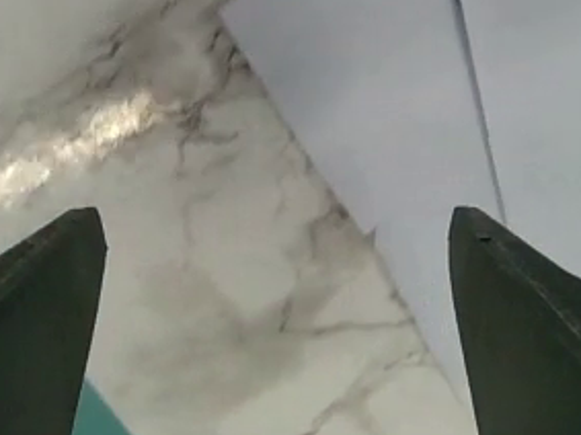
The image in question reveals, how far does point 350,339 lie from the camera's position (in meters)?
0.232

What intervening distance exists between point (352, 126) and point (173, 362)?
84 mm

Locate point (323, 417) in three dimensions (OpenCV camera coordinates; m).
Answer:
(0.010, 0.058, 0.245)

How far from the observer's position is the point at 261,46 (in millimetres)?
185

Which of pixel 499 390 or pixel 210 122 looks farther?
pixel 210 122

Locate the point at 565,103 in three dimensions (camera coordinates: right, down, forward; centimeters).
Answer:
(7.0, -2.9, 20.1)

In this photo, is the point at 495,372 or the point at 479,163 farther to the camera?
the point at 479,163

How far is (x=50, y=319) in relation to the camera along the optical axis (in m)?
0.123

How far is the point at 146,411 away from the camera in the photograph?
0.236m

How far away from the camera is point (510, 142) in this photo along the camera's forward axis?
20.5cm

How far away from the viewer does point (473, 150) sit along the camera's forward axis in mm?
205

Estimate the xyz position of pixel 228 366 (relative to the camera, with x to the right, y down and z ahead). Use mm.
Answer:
(-17, 41, 231)

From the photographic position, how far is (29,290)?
0.113 m

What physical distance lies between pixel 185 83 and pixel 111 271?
0.055 meters

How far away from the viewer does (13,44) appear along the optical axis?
179 millimetres

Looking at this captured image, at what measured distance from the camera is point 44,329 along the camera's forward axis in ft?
0.392

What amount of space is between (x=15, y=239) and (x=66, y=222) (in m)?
0.069

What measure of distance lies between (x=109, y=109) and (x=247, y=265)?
0.056m

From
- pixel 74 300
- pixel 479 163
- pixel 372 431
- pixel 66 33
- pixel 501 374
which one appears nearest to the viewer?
pixel 501 374

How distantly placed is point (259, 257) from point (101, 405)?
6.4cm

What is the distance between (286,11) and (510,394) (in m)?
0.105

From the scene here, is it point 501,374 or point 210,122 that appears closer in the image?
point 501,374

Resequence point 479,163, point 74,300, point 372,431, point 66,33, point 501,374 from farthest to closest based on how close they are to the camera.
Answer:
point 372,431, point 479,163, point 66,33, point 74,300, point 501,374
